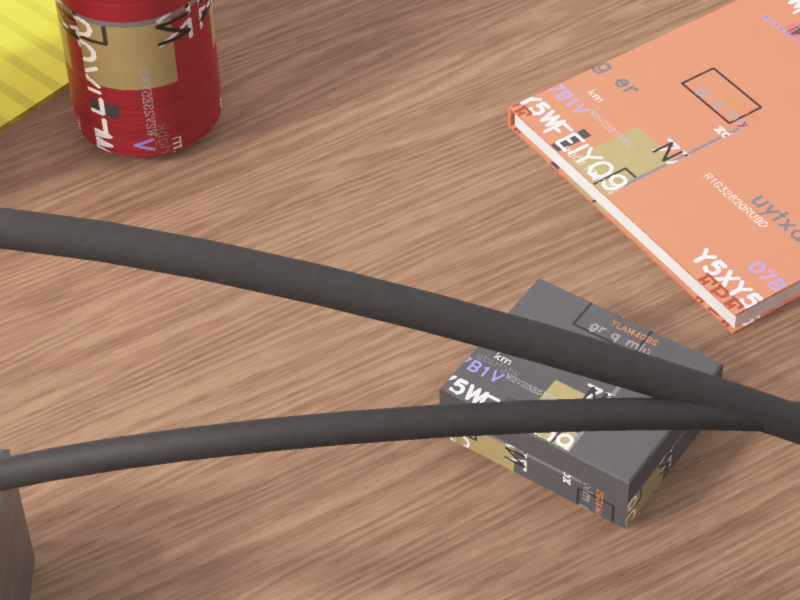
Prompt: From this vantage point, how far off is pixel (466, 281) (centimetres)? Just the number.
Response: 89.4

Prompt: From this vantage point, how far off is pixel (453, 397) (centimetres)? Just the number.
Response: 81.5

Prompt: From this vantage point, how far off is pixel (121, 561) (centimetres)? Just the number.
Response: 79.7

